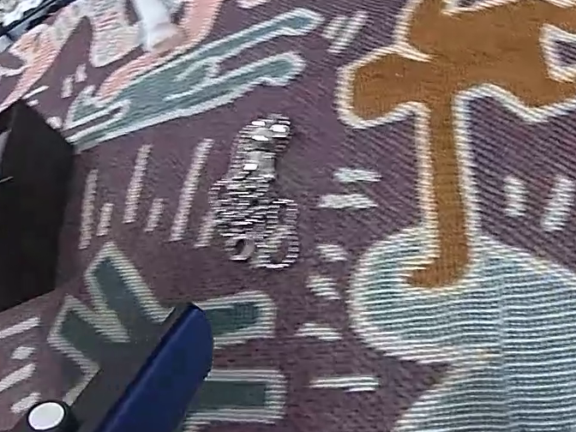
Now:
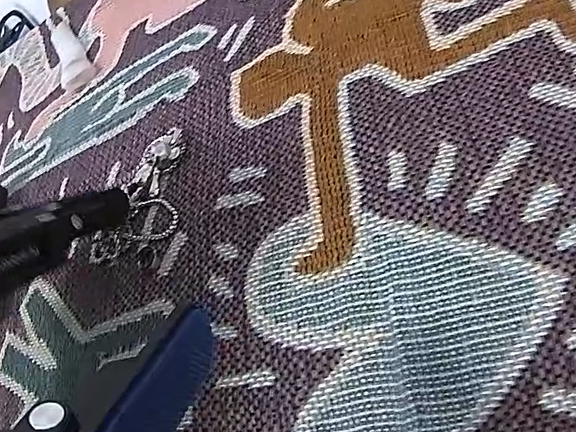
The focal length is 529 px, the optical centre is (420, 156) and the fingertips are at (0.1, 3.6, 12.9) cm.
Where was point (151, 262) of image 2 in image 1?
[245, 250]
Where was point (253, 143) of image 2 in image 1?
[364, 145]
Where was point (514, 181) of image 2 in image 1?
out of view
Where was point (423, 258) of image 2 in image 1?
[536, 287]
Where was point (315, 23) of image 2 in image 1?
[432, 30]
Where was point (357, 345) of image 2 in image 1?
[466, 362]
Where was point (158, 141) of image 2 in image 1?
[256, 125]
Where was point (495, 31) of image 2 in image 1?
out of view
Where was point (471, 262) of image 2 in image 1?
out of view
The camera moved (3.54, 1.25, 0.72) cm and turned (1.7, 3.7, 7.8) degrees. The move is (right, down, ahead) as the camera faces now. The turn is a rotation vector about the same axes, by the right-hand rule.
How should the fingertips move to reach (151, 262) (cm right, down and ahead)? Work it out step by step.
Same point in image 1: (245, 250)
Lens distortion: too large to triangulate
Depth by eye ≈ 21.5 cm
Right of the camera ≈ -12.2 cm
Down from the camera ≈ 4.8 cm
Offset = (right, down, depth) − fingertips = (-12.2, 4.8, 21.5) − (0.1, 3.6, 12.9) = (-12.3, 1.2, 8.6) cm
Is that point where the fingertips would close? no
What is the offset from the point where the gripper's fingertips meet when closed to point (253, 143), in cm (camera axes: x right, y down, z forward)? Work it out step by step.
Same point in image 1: (364, 145)
Lens distortion: too large to triangulate
Depth by eye ≈ 23.5 cm
Right of the camera ≈ -7.7 cm
Down from the camera ≈ -0.6 cm
Offset = (right, down, depth) − fingertips = (-7.7, -0.6, 23.5) − (0.1, 3.6, 12.9) = (-7.8, -4.2, 10.6) cm
Is that point where the fingertips would close? no
